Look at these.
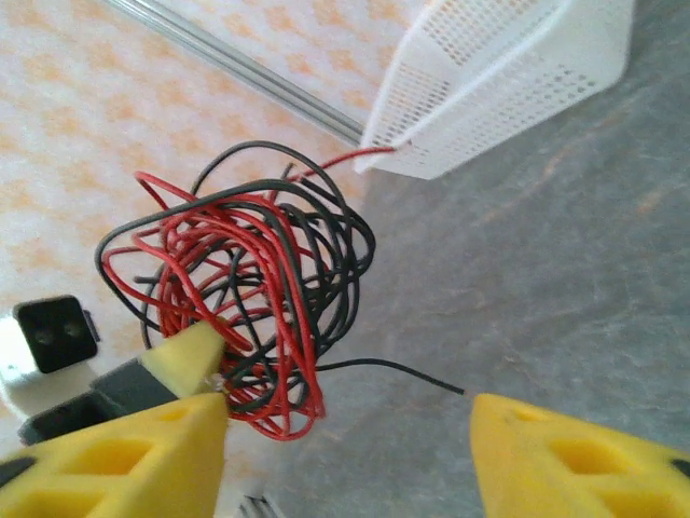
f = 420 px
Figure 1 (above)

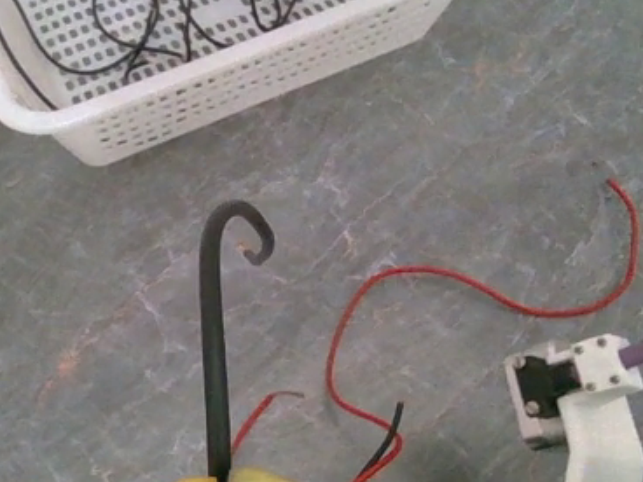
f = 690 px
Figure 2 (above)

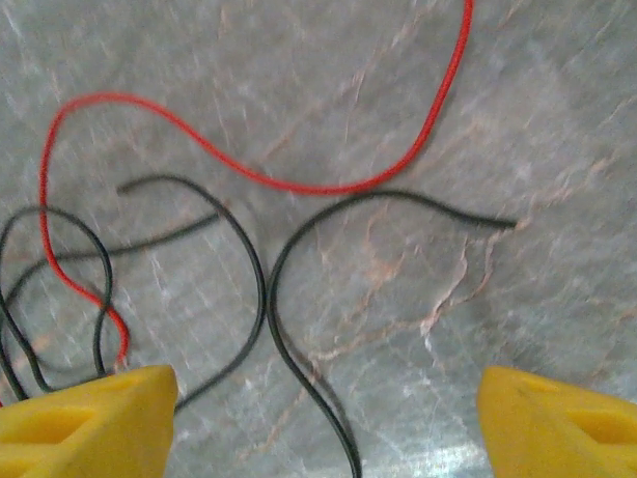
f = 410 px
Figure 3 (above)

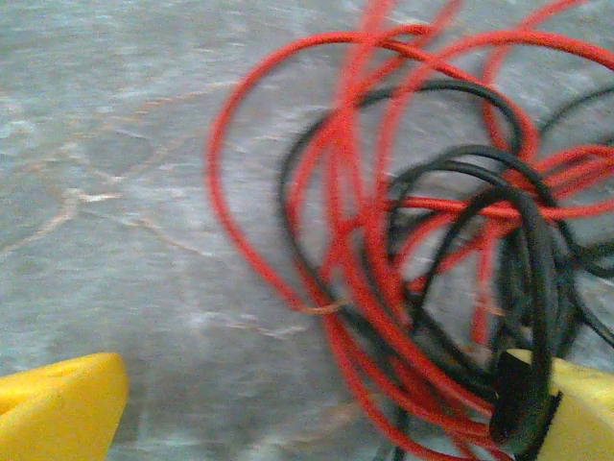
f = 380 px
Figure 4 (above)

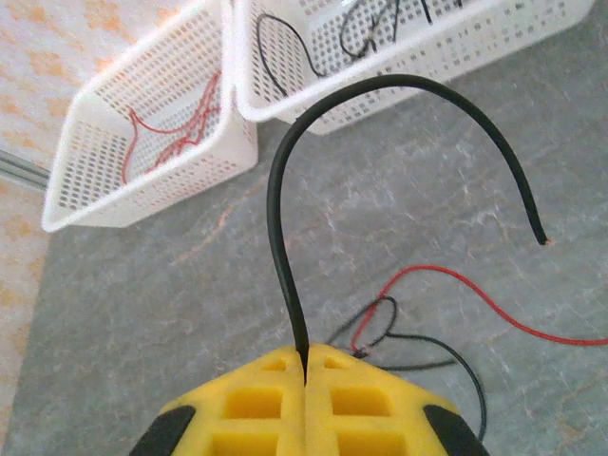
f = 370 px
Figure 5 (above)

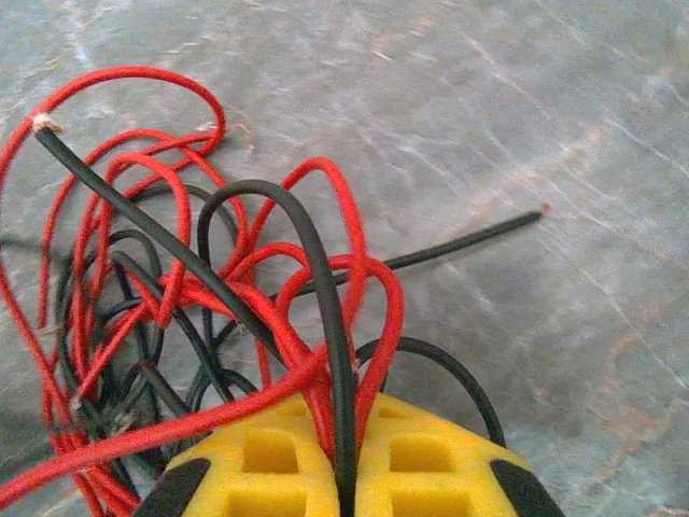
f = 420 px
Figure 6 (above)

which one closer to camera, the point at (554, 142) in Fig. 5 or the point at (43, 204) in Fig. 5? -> the point at (554, 142) in Fig. 5
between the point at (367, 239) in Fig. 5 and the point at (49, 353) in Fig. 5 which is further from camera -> the point at (49, 353) in Fig. 5
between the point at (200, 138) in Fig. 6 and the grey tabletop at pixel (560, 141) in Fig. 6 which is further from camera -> the point at (200, 138) in Fig. 6
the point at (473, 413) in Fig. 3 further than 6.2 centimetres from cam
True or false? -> true
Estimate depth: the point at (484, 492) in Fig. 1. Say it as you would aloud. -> nine centimetres
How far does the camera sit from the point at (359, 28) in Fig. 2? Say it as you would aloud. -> forty-five centimetres
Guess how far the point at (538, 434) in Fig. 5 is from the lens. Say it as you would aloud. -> twenty-five centimetres
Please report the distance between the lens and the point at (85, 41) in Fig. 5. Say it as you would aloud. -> fifty-four centimetres
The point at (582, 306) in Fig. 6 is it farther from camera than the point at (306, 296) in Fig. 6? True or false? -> false
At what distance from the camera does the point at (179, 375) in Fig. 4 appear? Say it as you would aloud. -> eleven centimetres
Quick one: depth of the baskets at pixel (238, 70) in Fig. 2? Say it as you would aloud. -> forty-two centimetres
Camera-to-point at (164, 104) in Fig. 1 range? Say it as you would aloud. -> seventy-six centimetres
